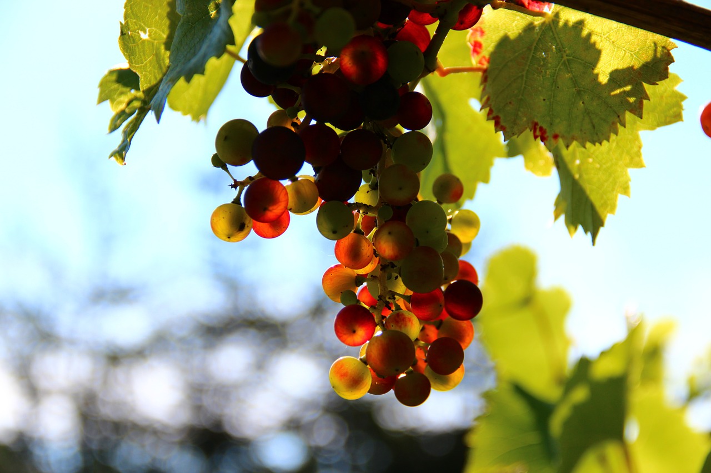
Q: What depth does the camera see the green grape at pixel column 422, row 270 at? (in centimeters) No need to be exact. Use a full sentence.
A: Along the camera's viewing axis, the green grape at pixel column 422, row 270 is 23 cm out.
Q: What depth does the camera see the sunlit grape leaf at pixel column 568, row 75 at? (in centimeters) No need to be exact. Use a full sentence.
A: Along the camera's viewing axis, the sunlit grape leaf at pixel column 568, row 75 is 27 cm out.
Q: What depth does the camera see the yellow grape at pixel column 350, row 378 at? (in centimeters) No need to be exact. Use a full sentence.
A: Along the camera's viewing axis, the yellow grape at pixel column 350, row 378 is 24 cm out.
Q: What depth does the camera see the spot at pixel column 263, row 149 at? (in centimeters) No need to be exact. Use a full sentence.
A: Along the camera's viewing axis, the spot at pixel column 263, row 149 is 21 cm out.
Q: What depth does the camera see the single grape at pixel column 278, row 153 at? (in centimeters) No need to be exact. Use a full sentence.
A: Along the camera's viewing axis, the single grape at pixel column 278, row 153 is 21 cm out.
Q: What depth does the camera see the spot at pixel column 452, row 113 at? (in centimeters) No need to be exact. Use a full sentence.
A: Along the camera's viewing axis, the spot at pixel column 452, row 113 is 34 cm out.
